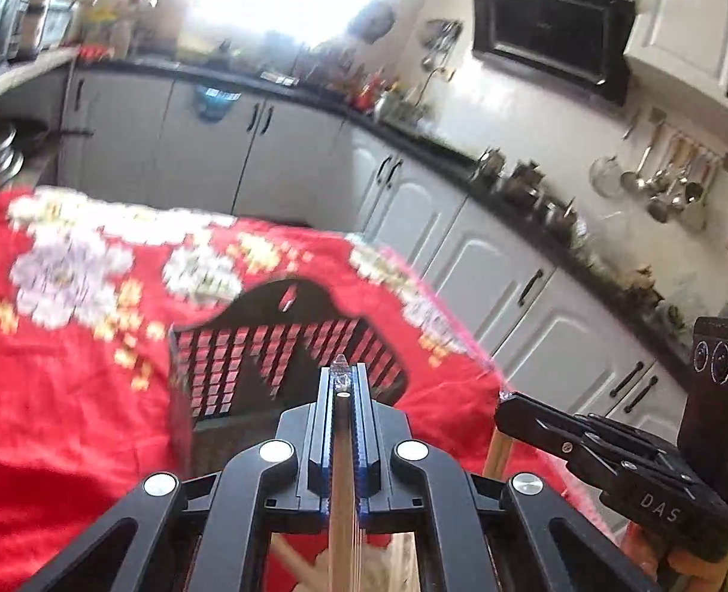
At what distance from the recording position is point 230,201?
160.7 centimetres

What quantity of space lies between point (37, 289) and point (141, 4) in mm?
1451

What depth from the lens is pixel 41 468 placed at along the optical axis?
17.1 cm

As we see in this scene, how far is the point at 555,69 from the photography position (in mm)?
1237

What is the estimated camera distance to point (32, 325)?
0.266m

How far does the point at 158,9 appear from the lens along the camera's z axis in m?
1.183

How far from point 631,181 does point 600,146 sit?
206 millimetres

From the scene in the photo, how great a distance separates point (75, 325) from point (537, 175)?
1.592m

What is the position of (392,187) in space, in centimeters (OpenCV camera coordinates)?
(11.6, -42.8, 142.5)

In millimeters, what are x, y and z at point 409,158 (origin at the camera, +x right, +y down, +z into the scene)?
(182, -528, 1350)

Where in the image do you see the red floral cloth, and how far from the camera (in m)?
[37, 421], 0.203 m

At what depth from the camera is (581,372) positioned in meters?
0.872

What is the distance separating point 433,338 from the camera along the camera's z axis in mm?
572

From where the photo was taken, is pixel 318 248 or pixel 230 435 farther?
pixel 318 248

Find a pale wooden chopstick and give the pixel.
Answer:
(339, 540)

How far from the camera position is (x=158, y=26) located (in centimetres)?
123.7

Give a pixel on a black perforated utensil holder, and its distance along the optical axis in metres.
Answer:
[277,354], 0.296 metres

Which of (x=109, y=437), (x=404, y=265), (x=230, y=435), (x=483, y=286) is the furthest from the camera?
(x=483, y=286)

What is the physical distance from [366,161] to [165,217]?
3.846ft

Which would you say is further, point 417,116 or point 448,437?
point 417,116
